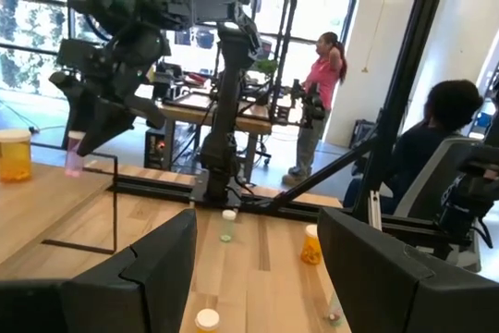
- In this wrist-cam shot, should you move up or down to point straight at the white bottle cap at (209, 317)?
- Down
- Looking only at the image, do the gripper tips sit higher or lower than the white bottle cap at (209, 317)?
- Higher
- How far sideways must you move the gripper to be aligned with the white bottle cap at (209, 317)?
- 1.3 inches to the left
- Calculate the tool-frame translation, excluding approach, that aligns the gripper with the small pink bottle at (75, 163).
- 9.0 inches to the left, then 3.1 inches down
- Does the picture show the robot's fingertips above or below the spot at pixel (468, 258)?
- Above
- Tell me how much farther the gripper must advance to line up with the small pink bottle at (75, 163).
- ~11.8 inches
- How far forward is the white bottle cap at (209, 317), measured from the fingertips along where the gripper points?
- ~6.8 inches
